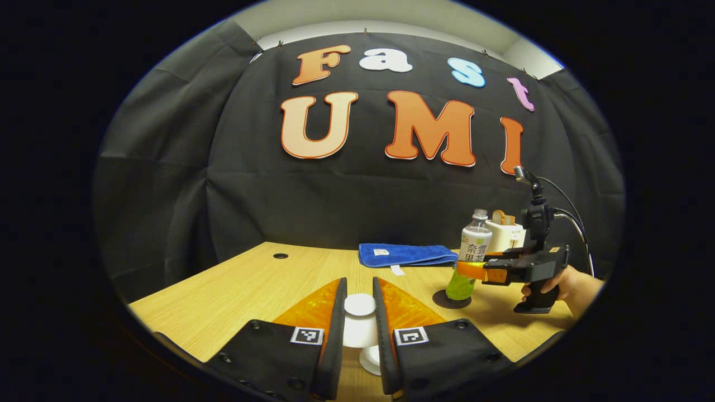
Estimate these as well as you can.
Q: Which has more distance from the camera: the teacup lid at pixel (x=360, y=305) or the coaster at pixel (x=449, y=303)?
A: I'd go with the coaster.
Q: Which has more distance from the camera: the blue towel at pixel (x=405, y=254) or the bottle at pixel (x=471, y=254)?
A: I'd go with the blue towel.
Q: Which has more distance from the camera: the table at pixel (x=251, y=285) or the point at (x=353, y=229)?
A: I'd go with the point at (x=353, y=229).
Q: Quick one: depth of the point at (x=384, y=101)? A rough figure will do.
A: Approximately 56 cm.
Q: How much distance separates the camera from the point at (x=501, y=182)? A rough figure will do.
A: Its depth is about 52 cm.
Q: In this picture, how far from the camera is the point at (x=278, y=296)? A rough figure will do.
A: Maybe 32 cm.
